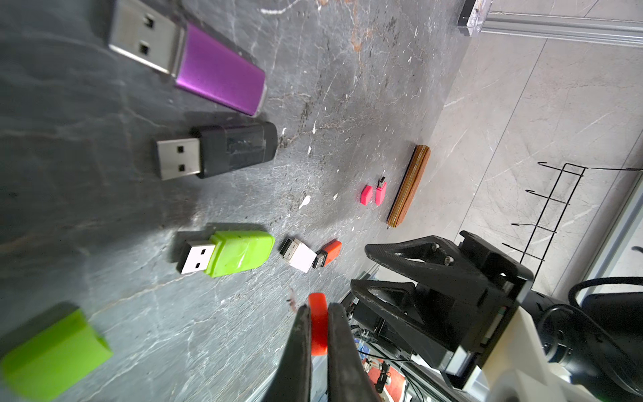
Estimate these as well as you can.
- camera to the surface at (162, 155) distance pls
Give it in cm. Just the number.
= 6.8
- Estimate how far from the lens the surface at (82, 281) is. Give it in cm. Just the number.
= 6.7
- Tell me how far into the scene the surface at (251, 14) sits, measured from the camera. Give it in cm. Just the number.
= 8.0
